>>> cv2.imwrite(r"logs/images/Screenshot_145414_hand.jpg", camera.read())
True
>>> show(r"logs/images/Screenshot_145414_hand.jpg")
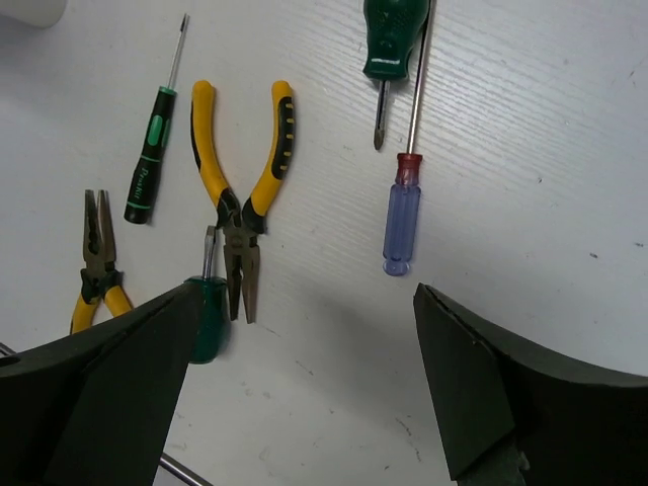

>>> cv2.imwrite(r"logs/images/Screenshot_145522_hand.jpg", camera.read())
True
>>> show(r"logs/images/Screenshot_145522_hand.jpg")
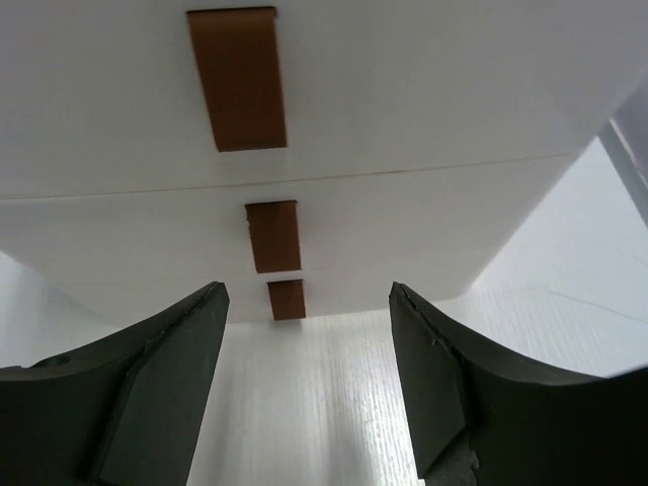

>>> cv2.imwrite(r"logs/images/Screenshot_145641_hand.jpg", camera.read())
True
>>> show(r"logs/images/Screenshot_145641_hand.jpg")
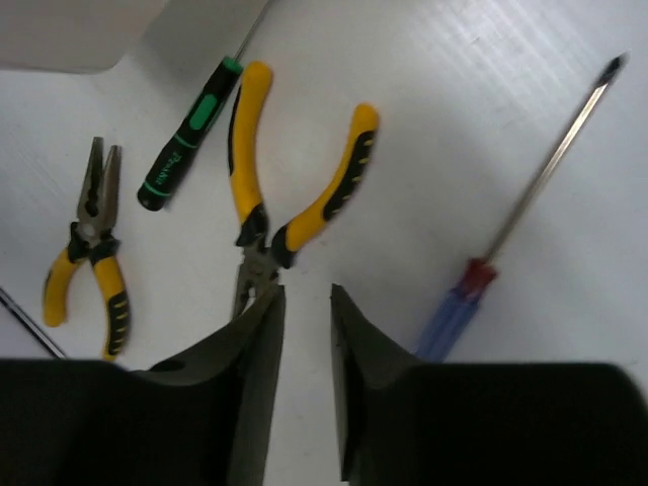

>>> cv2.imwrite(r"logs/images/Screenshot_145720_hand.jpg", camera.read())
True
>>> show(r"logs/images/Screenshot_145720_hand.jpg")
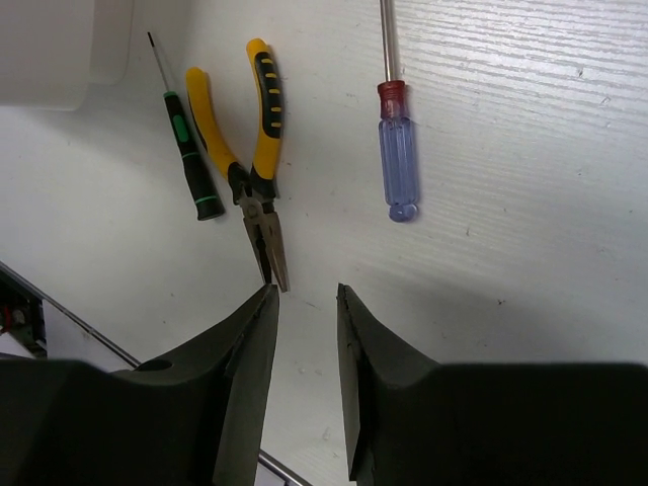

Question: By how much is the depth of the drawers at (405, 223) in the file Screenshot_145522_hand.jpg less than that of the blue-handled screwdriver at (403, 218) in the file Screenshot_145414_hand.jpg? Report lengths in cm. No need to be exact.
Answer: 5

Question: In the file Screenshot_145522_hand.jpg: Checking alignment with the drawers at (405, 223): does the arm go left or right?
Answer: right

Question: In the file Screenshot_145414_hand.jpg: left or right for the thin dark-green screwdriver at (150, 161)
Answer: left

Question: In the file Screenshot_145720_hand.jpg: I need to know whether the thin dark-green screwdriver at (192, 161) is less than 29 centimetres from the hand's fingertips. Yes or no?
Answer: Yes

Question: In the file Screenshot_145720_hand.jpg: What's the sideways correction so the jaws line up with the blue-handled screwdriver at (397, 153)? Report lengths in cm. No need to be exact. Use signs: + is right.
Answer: 4

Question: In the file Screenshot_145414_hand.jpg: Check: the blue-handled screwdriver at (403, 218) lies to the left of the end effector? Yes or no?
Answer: No

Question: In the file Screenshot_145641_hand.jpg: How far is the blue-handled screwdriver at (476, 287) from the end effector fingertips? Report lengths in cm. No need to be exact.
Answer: 9

